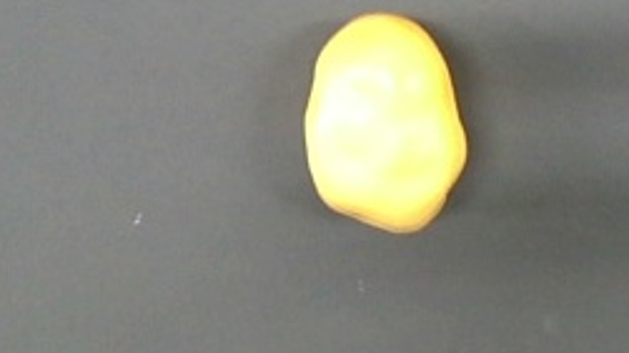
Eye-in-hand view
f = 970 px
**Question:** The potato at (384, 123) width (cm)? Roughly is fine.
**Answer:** 7 centimeters

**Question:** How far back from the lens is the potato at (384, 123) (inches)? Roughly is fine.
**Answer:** 16 inches

